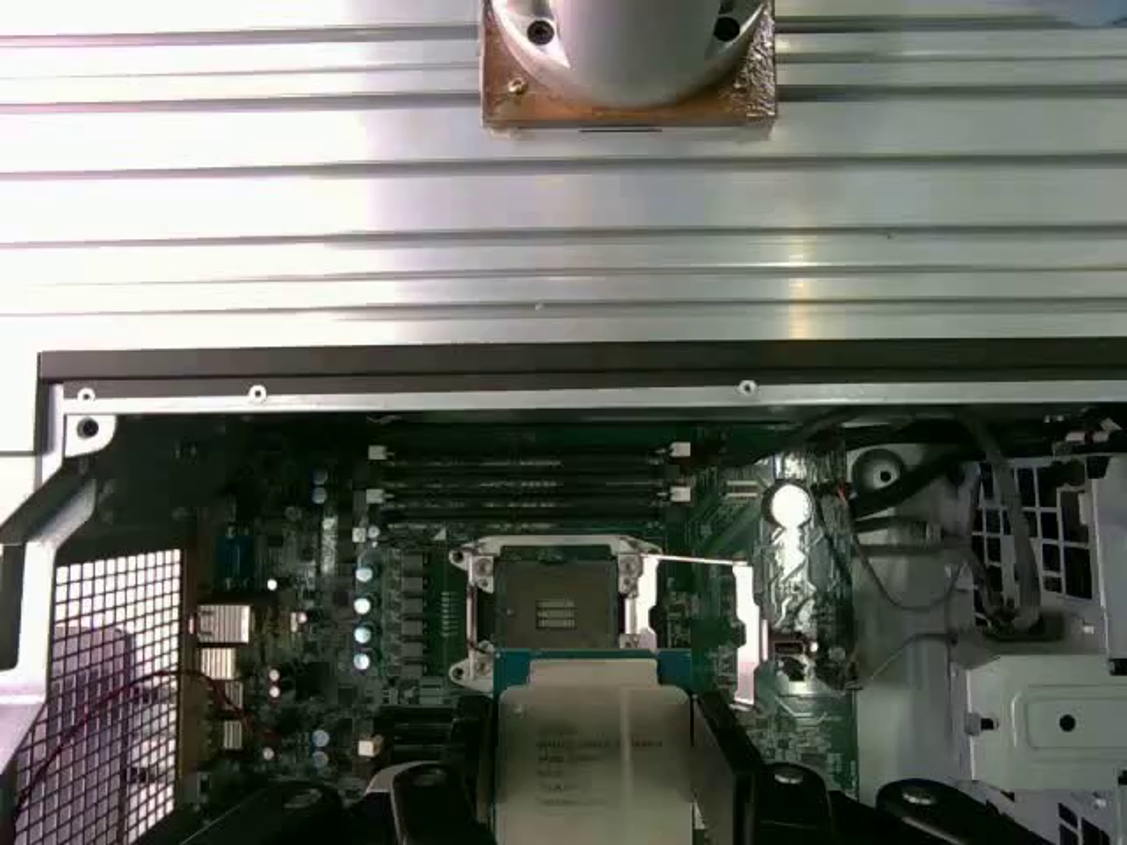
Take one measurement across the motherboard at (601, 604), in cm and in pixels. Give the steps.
Real span ≈ 30.5 cm
Edge pixels: (195, 610), (849, 601)
Span in pixels = √((849 − 195)² + (610 − 601)²) = 654 px
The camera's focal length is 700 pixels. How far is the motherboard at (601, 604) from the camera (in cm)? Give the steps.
Depth = focal length × real span ÷ span in pixels = 700 × 30.5 ÷ 654 = 32.6 cm
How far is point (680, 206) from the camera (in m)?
0.375
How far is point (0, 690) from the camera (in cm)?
20.4
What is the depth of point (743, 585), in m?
0.337
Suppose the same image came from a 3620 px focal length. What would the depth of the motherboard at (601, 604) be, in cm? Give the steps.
Depth = focal length × real span ÷ span in pixels = 3620 × 30.5 ÷ 654 = 168.8 cm
